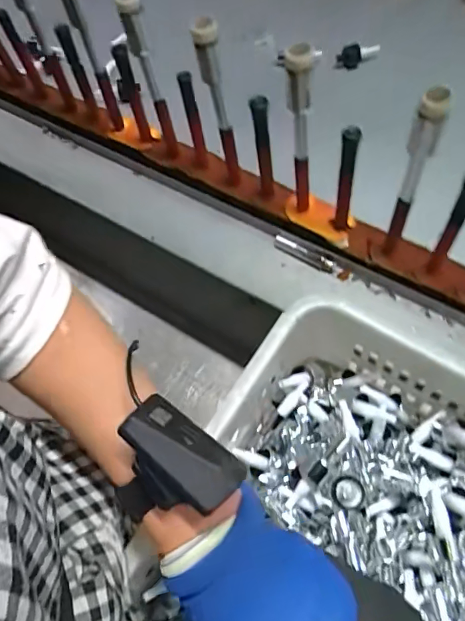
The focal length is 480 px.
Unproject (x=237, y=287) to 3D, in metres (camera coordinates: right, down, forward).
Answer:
(0.006, -0.029, 0.614)

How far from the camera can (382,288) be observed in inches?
22.54

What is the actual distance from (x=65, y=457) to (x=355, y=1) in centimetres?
97.3

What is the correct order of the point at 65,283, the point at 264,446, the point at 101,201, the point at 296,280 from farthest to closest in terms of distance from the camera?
the point at 101,201 > the point at 296,280 > the point at 264,446 > the point at 65,283

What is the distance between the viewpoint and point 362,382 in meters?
0.490

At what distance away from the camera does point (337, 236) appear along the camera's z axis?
23.37 inches

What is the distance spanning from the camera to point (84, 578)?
28.5 centimetres

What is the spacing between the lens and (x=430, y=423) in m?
0.453

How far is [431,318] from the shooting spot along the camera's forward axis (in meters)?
0.551

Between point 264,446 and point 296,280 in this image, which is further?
point 296,280

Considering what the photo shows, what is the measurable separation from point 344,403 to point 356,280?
18.0 cm

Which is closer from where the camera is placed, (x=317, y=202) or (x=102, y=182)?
(x=317, y=202)

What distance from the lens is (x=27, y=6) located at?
0.575 meters

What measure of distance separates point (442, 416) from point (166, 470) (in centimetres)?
29.9

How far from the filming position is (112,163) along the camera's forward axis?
2.313 ft

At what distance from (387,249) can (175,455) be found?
16.19 inches

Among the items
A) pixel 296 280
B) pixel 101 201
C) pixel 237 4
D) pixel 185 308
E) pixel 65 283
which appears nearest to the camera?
pixel 65 283

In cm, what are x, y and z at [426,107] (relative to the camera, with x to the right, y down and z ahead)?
(15.6, -16.3, 38.5)

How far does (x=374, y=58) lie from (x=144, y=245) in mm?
494

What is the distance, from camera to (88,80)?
0.699 m

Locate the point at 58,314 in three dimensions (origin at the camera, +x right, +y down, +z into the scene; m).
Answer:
(-0.111, 0.003, 0.307)

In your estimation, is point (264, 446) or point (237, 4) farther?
point (237, 4)

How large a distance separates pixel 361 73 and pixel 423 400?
0.590 meters
